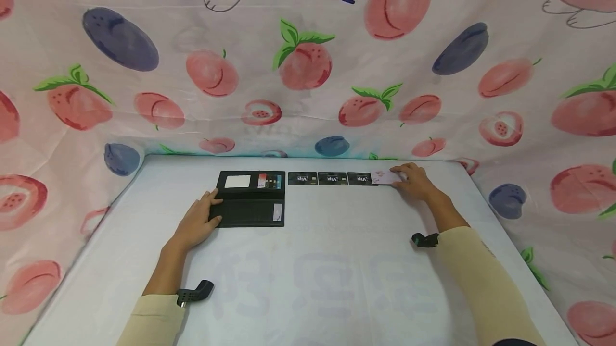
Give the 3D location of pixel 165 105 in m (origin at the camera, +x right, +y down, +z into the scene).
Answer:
(-0.303, -0.164, 0.496)

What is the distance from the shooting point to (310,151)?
2.291ft

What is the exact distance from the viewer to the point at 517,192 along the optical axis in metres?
0.555

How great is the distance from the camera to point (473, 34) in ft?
1.376

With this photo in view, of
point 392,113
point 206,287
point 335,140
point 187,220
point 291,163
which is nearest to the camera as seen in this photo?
point 206,287

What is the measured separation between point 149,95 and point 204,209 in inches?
11.47

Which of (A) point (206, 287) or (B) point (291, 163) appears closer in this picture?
(A) point (206, 287)

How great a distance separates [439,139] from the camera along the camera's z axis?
660mm

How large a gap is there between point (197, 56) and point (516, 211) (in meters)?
0.781

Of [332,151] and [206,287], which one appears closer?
[206,287]

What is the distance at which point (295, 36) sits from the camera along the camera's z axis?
40.0cm

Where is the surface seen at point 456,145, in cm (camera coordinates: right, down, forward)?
(43.7, -9.3, 67.3)

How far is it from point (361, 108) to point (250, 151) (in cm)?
35.3

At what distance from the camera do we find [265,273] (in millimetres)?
493

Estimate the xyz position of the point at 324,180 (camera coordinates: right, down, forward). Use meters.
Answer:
(0.051, 0.022, 0.671)

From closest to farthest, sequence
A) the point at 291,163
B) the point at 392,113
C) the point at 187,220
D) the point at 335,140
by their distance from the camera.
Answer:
the point at 187,220, the point at 392,113, the point at 335,140, the point at 291,163

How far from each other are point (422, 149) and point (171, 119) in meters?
0.682

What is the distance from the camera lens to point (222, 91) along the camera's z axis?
0.467 meters

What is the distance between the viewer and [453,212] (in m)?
0.499

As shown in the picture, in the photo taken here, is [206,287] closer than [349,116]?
Yes

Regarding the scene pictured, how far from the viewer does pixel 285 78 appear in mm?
472

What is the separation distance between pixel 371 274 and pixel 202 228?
0.383m

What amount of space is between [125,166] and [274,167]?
389 millimetres
